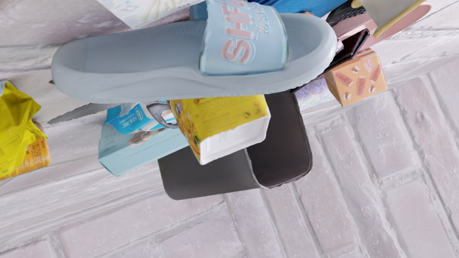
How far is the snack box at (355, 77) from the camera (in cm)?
106.5
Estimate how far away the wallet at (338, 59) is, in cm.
83.2
